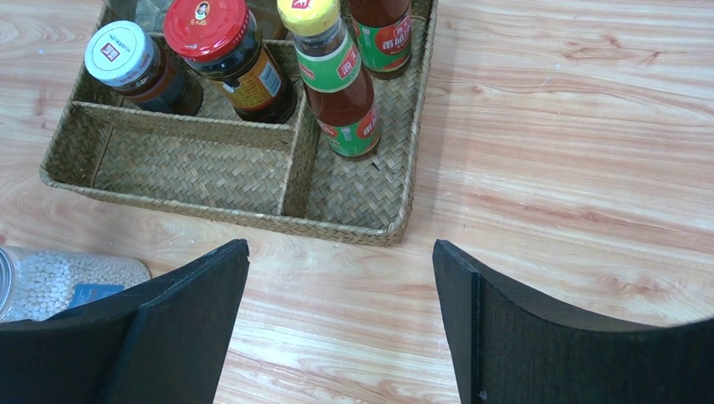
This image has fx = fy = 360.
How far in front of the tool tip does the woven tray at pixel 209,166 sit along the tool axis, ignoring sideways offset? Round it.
0.20 metres
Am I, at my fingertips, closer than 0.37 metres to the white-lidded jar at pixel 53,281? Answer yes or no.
yes
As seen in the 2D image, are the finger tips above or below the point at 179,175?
below
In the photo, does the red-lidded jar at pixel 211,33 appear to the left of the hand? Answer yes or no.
yes
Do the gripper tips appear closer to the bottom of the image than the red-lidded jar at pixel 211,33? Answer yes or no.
yes
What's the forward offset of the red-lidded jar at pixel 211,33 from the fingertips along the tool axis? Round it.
0.18 metres
